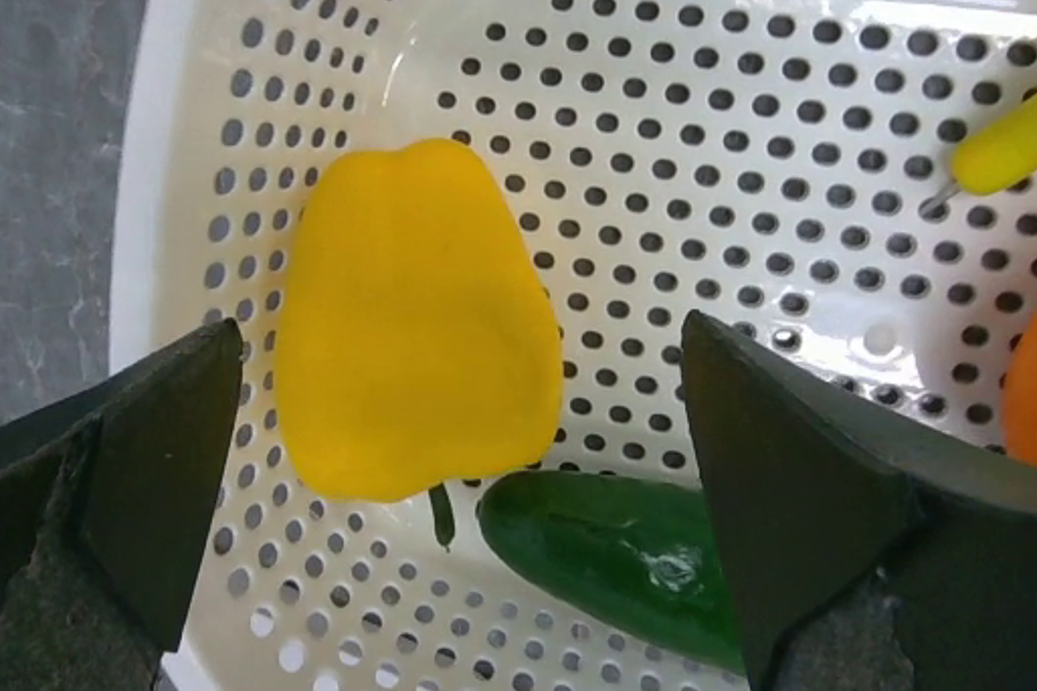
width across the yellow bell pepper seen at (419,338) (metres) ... 0.067
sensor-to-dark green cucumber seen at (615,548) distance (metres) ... 0.206
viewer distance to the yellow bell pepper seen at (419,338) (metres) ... 0.182
